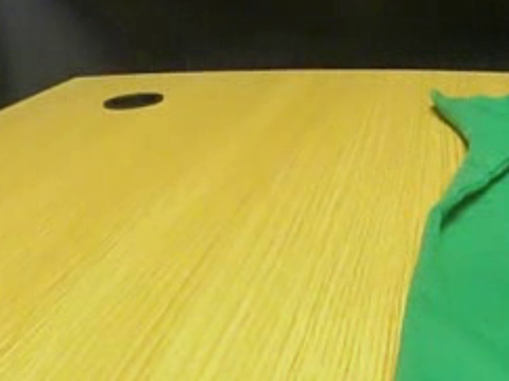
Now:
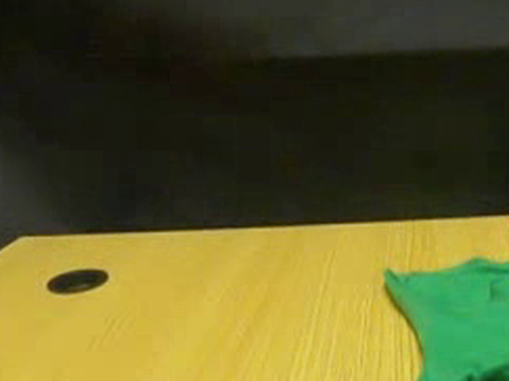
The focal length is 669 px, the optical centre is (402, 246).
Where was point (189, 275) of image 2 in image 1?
[239, 110]
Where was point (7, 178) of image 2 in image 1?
[64, 33]
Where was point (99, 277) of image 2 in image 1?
[154, 98]
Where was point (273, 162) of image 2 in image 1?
[326, 19]
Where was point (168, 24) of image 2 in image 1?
out of view
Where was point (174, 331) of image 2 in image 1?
[223, 145]
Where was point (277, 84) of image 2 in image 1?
out of view
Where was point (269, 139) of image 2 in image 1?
out of view
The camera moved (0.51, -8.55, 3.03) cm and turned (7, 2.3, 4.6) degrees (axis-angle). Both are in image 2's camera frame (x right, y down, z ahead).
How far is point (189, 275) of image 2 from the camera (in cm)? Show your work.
Same point in image 1: (239, 110)
Lens distortion: too large to triangulate
Depth ≈ 57.1 cm
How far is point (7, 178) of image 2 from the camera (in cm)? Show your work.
Same point in image 1: (64, 33)
Lens distortion: too large to triangulate
Depth ≈ 68.1 cm
